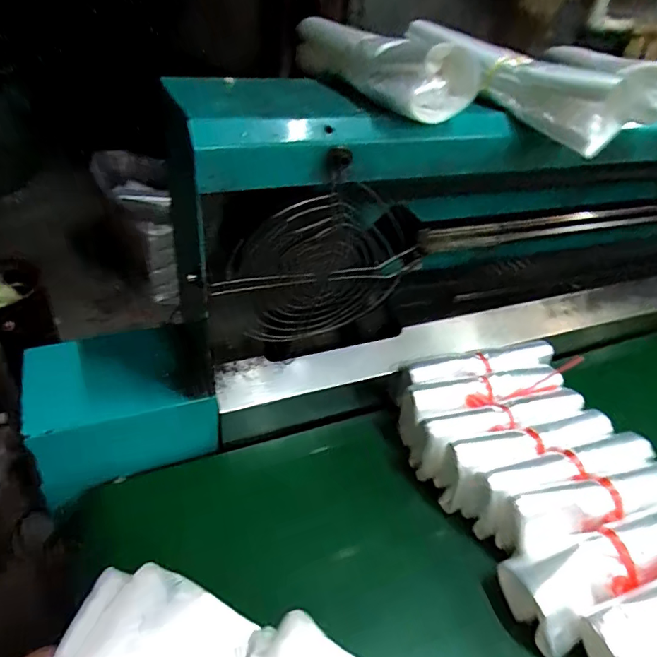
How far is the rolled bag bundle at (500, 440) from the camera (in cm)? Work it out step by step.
Opposite edges: (434, 476), (607, 416)
Actual size ≈ 19.5 cm
Apparent size = √((607 - 434)² + (476 - 416)²) = 183 px
Focal length ≈ 500 px
Depth = focal length · actual size / apparent size = 500 · 19.5 / 183 = 53.3 cm
